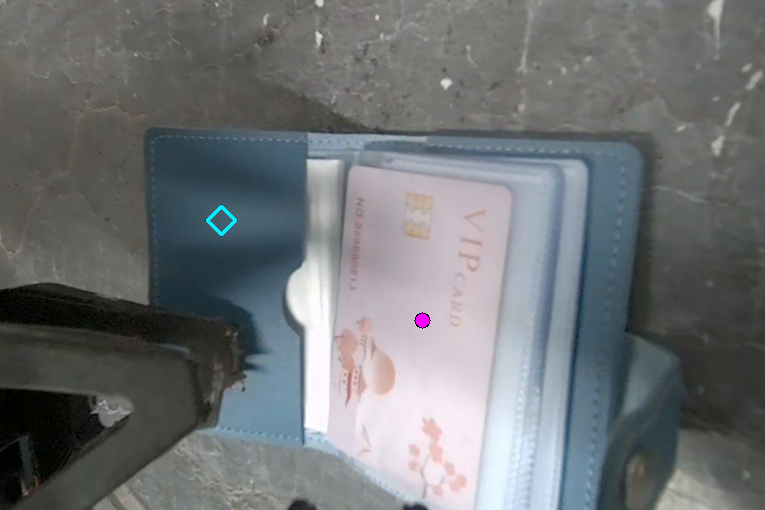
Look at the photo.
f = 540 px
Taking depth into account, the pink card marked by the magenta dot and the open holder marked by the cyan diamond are 7.7cm apart.
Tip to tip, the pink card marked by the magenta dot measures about 8.6cm.
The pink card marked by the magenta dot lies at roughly 15.5cm from the camera.
